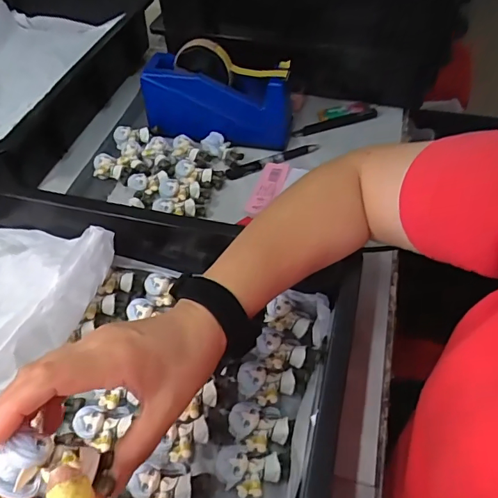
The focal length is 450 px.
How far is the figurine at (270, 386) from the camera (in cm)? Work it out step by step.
Edges: (237, 377), (304, 388)
Actual size parallel to the image plane ~ 6.2 cm
Size in the image = sqrt((304 - 237)**2 + (388 - 377)**2) = 68 px
Distance = focal length * actual size / size in the image = 450 * 6.2 / 68 = 41.0 cm
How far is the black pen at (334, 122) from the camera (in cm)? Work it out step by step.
Edges: (291, 134), (377, 112)
Actual size parallel to the image plane ~ 12.3 cm
Size in the image = sqrt((377 - 291)**2 + (134 - 112)**2) = 89 px
Distance = focal length * actual size / size in the image = 450 * 12.3 / 89 = 62.2 cm
